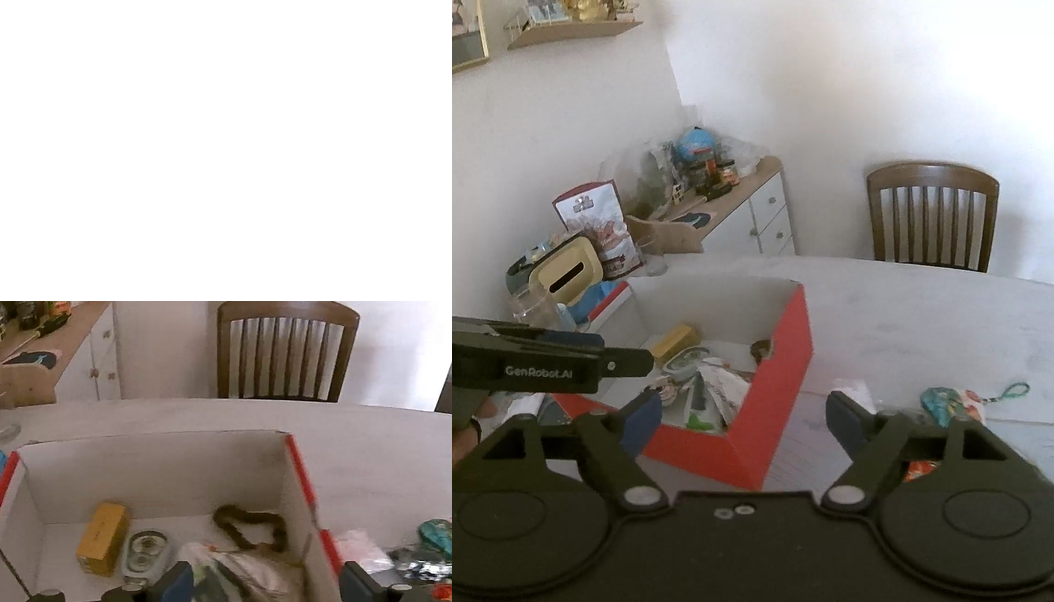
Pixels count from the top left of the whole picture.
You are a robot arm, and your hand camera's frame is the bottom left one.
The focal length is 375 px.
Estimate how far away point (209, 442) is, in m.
0.350
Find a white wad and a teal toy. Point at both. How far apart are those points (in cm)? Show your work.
White wad: pixel (357, 546), depth ≈ 37.4 cm
Teal toy: pixel (445, 541), depth ≈ 37.2 cm
Gap in the image plane ≈ 10.1 cm
Depth gap = 37.4 − 37.2 = 0.2 cm
Straight-line distance = √(gap in the image plane² + depth gap²) = √(10.1² + 0.2²) = 10.1 cm
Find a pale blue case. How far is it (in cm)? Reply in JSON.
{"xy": [144, 554], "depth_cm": 32.9}
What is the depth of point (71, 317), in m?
0.797
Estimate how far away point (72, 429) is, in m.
0.503
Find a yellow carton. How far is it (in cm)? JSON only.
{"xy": [102, 538], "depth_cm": 33.0}
